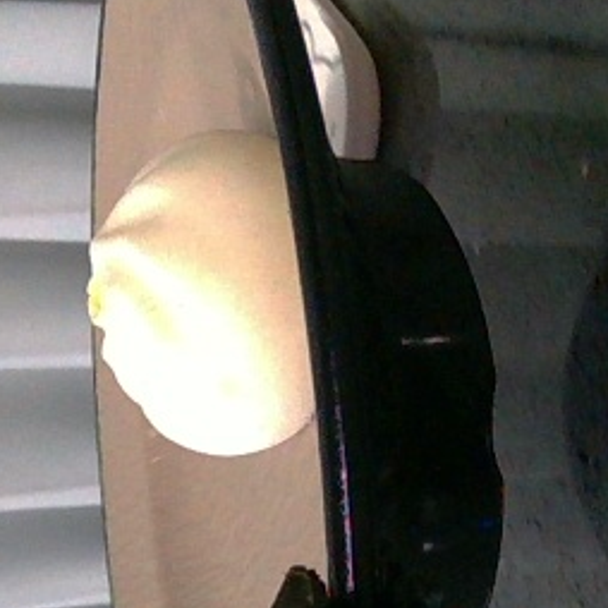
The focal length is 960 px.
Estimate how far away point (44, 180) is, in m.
0.619
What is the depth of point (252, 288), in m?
0.148
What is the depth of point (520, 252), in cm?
23.3
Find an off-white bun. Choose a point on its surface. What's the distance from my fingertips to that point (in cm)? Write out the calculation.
Where the fingertips would meet: at (324, 597), depth ≈ 10.0 cm
Off-white bun: at (192, 252), depth ≈ 15.1 cm
Forward = object depth - fingertip depth = 15.1 - 10.0 = 5.1 cm
Right of the fingertips ≈ -1.7 cm
Down from the fingertips ≈ -4.3 cm
Straight-line distance = √(forward² + right² + down²) = √(5.1² + (-1.7)² + (-4.3)²) = 6.9 cm
